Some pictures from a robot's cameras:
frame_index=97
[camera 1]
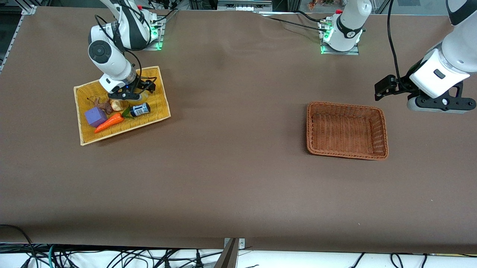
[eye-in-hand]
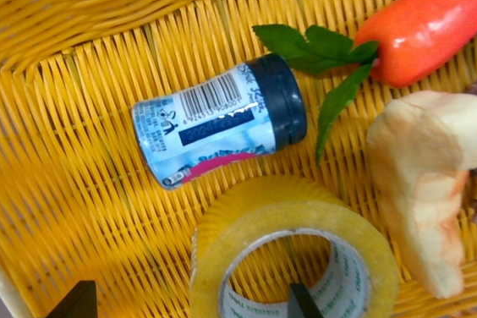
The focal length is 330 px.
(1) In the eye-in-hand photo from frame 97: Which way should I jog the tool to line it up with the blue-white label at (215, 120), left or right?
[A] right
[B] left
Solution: A
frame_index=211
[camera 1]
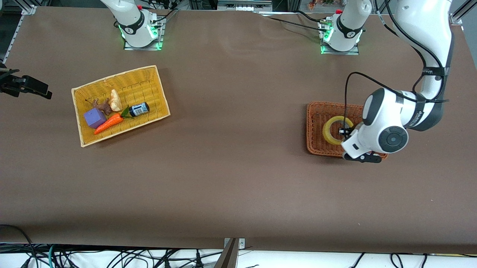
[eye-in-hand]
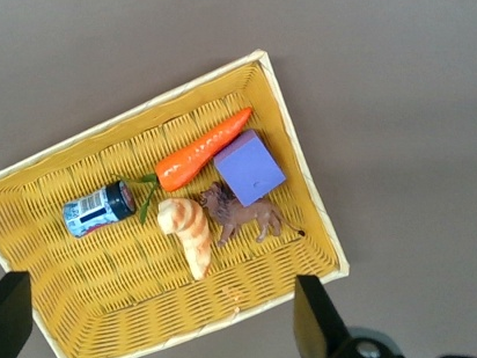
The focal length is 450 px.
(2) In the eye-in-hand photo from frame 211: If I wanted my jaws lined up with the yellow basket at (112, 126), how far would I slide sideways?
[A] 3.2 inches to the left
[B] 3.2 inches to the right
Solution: A
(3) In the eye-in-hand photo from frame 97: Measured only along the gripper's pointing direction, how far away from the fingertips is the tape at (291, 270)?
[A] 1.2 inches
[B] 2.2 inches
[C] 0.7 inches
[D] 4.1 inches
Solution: B
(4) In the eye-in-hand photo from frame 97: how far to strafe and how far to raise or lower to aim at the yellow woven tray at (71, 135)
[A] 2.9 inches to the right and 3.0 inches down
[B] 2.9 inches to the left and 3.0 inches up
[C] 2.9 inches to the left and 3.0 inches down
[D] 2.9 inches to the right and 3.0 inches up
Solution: B
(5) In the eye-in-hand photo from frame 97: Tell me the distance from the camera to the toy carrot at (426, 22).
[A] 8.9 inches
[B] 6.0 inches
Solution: B
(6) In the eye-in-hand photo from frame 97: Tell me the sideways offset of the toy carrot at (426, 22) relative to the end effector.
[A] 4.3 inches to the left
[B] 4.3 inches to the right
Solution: B
